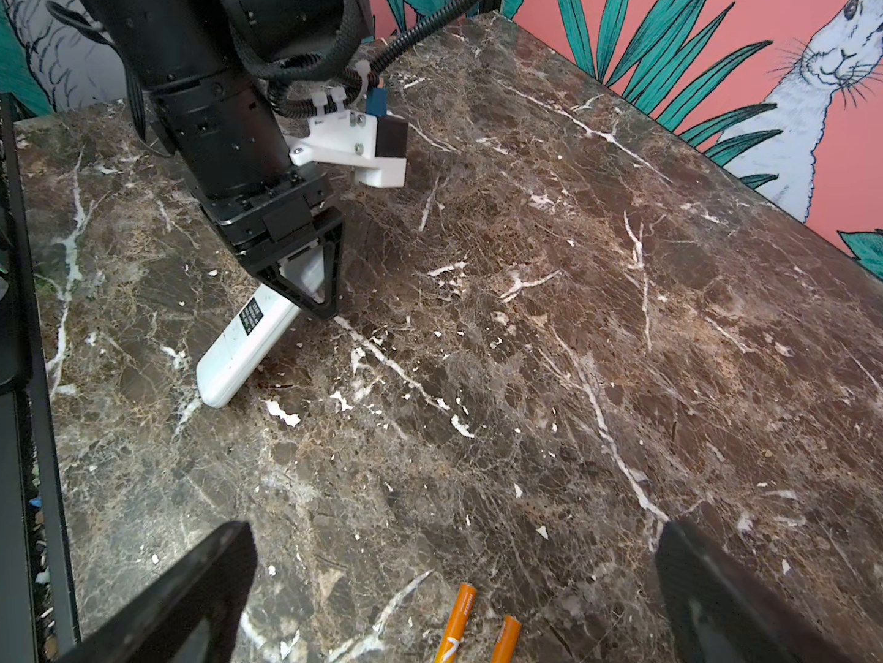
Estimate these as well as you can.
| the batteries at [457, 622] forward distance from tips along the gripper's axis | 7.6 cm. |
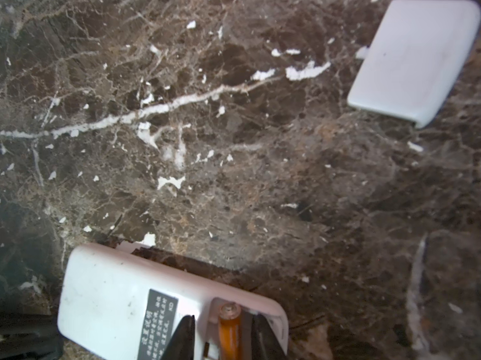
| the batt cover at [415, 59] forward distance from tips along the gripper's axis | 4.6 cm. |
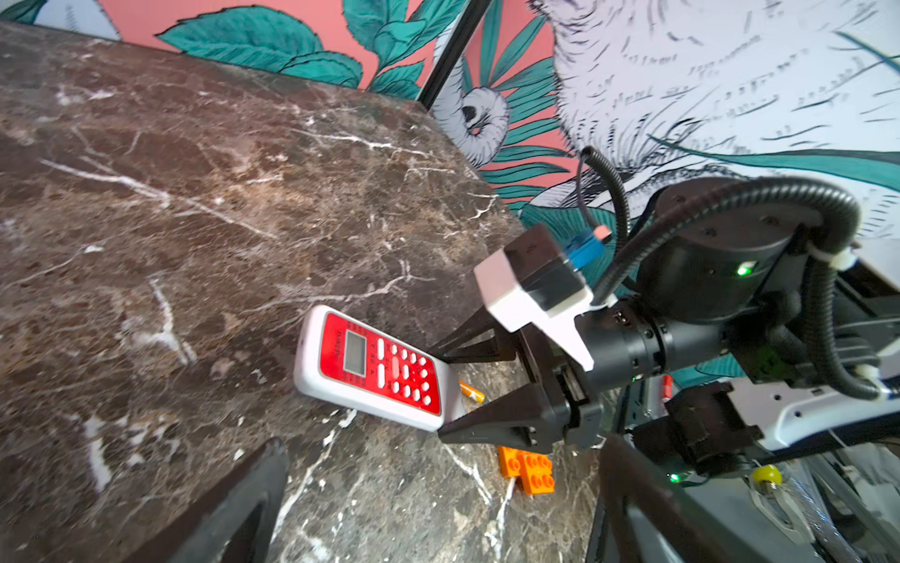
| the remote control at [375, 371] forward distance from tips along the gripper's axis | 9.0 cm. |
